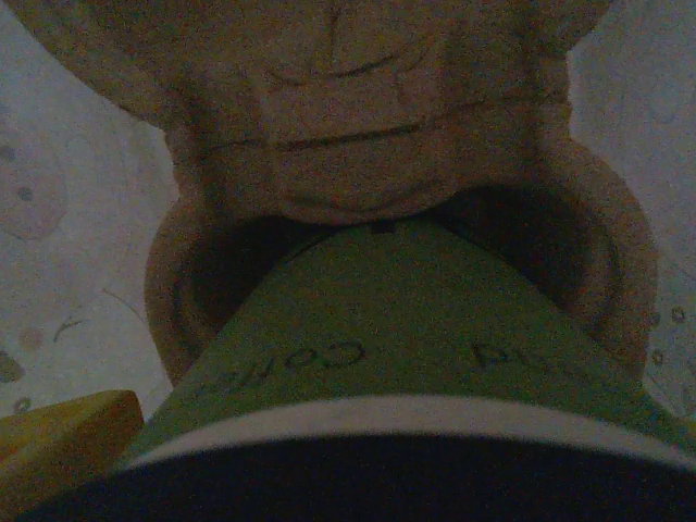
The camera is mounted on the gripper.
Prompt: Is the point at (636, 247) more than 6cm from where the picture was taken? Yes or no?
Response: yes

Prompt: The takeout coffee at (358, 325) vs the point at (60, 230): is the first one nearer the camera? Yes or no?
Response: yes

Prompt: From where this photo was taken, how far away is the point at (342, 278) in centimeters?
Response: 7.3cm

Prompt: camera to the point at (191, 170) distance pls
In centimeters, please.
Response: 8.5cm

Prompt: Tell me the distance from the viewpoint to the point at (380, 47). In centimeters, please.
Response: 8.0cm

Prompt: distance camera the point at (147, 66)
In centimeters, please.
Response: 8.0cm

